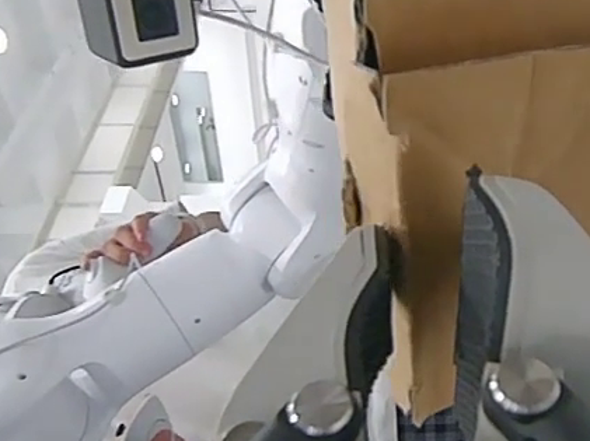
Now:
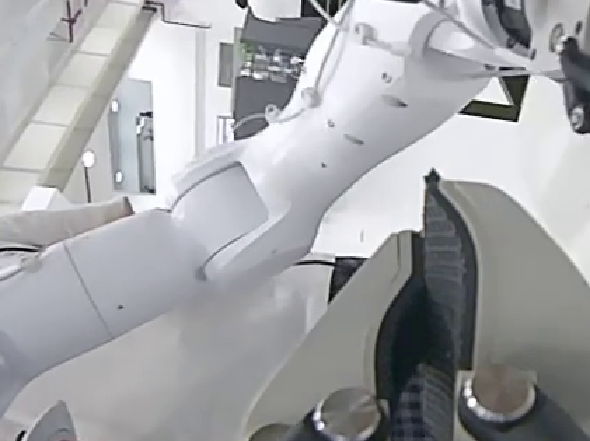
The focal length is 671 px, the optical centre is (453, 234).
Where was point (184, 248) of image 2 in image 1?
[247, 260]
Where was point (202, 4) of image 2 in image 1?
out of view
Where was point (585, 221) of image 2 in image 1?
out of view
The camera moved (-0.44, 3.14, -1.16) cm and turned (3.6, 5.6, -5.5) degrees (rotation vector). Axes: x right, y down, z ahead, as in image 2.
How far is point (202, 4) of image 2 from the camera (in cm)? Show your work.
Same point in image 1: out of view, so can't triangulate
Depth by eye ≈ 581.1 cm
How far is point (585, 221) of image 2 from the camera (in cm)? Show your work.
Same point in image 1: out of view, so can't triangulate
Depth by eye ≈ 54.5 cm
